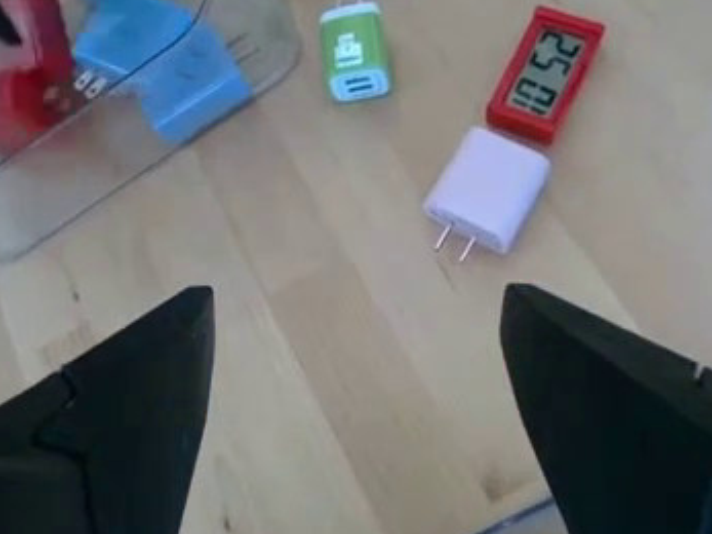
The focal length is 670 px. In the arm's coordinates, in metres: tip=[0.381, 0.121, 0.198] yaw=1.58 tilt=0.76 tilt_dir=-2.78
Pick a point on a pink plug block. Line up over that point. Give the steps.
Pink plug block: at (489, 189)
Going straight down, the gripper lands at: (470, 395)
Gap right in the picture ≈ 0.017 m
Gap up in the picture ≈ 0.087 m
Picture right, in the arm's axes = (cos(yaw), sin(yaw)) = (cos(1.58), sin(1.58)) = (-0.009, 1.000)
Picture up, in the arm's axes = (-sin(yaw), cos(yaw)) = (-1.000, -0.009)
Move = gap right · picture right + gap up · picture up = 0.017 · (-0.009, 1.000) + 0.087 · (-1.000, -0.009) = (-0.087, 0.016) m
Goal = tip + move = (0.381, 0.121) + (-0.087, 0.016) = (0.294, 0.137) m
Length of the move = √((-0.087)² + 0.016²) = 0.088 m
Lined up before moving (within 0.02 m)? 0.088 ≥ 0.02, so no
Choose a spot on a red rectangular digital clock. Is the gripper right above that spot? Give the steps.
Red rectangular digital clock: at (546, 68)
Going straight down, the gripper lands at: (470, 395)
Gap right in the picture ≈ 0.048 m
Gap up in the picture ≈ 0.152 m
Picture right, in the arm's axes = (cos(yaw), sin(yaw)) = (cos(1.58), sin(1.58)) = (-0.009, 1.000)
Picture up, in the arm's axes = (-sin(yaw), cos(yaw)) = (-1.000, -0.009)
Move = gap right · picture right + gap up · picture up = 0.048 · (-0.009, 1.000) + 0.152 · (-1.000, -0.009) = (-0.152, 0.047) m
Goal = tip + move = (0.381, 0.121) + (-0.152, 0.047) = (0.229, 0.168) m
Length of the move = √((-0.152)² + 0.047²) = 0.159 m
Lined up (within 0.02 m)? 0.159 ≥ 0.02, so no
